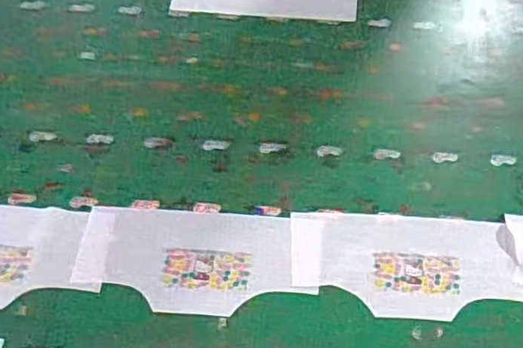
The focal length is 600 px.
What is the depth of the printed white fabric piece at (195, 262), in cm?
71.4
